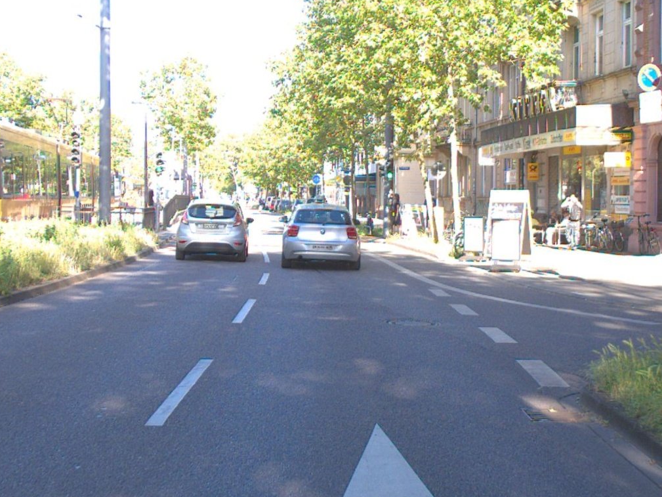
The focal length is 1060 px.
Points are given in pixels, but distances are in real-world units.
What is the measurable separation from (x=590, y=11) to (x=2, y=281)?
26391mm

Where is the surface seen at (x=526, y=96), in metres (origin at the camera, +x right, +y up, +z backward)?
(7.07, 5.24, -38.13)

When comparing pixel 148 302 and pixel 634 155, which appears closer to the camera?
pixel 148 302

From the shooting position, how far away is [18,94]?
69653 mm

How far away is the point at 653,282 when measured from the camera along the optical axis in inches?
856

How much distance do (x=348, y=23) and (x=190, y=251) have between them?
36.7 feet

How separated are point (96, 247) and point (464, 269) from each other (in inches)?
348

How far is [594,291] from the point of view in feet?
63.5

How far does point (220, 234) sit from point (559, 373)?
15623mm

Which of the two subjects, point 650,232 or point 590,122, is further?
point 590,122

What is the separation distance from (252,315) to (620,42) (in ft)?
76.0

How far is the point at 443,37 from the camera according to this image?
32730mm

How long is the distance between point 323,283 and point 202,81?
5376 centimetres

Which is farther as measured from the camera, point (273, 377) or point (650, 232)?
point (650, 232)

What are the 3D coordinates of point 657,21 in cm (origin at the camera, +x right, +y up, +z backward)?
(945, 627, -3042)

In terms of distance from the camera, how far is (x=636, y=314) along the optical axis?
15603mm

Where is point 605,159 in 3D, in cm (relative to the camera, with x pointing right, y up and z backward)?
(835, 259, -3210)

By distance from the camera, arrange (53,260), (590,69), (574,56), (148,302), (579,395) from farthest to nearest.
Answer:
(574,56), (590,69), (53,260), (148,302), (579,395)

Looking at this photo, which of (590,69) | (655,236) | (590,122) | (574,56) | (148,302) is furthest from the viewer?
(574,56)

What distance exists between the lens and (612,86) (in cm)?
3412

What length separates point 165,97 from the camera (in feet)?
231

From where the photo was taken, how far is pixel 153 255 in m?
27.4

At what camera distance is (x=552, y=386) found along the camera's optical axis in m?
9.14
